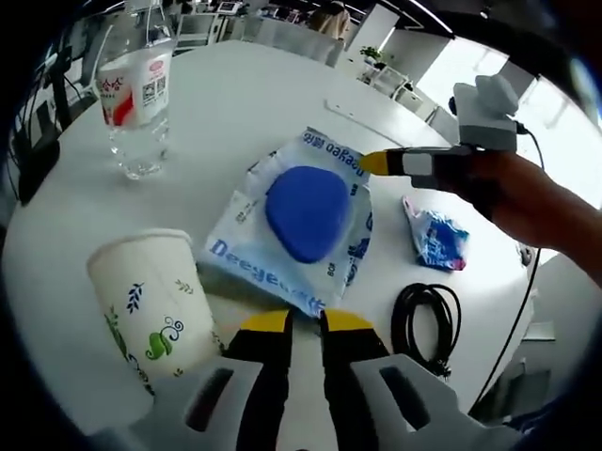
Question: To pick up the pale blue wipes pack @ 243,246, how wide is it across? A rough figure will do. Tell me briefly.
Answer: I'd estimate 12 cm.

Question: Estimate depth: the pale blue wipes pack @ 243,246. A rough figure will do. Tell me briefly.
Answer: About 13 cm from the camera.

